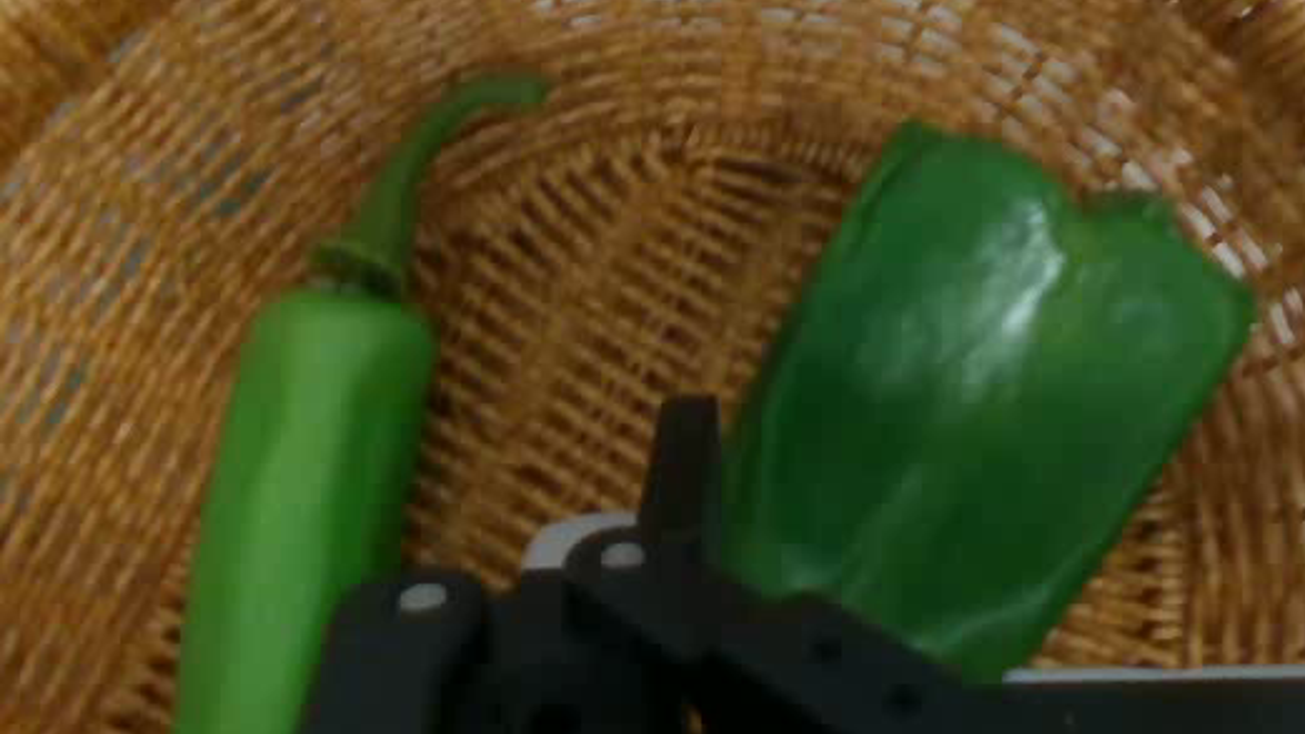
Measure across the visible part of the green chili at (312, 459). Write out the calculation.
Real span ≈ 3.1 cm
Edge pixels: (223, 431), (409, 490)
Apparent span = √((409 - 223)² + (490 - 431)²) = 195 px
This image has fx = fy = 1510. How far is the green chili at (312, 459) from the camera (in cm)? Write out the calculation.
Depth = focal length · real span / apparent span = 1510 · 3.1 / 195 = 24.0 cm
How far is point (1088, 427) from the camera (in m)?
0.210
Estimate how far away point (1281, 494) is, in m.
0.246
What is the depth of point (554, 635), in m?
0.133
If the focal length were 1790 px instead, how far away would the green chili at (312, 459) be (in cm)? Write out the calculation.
Depth = focal length · real span / apparent span = 1790 · 3.1 / 195 = 28.5 cm
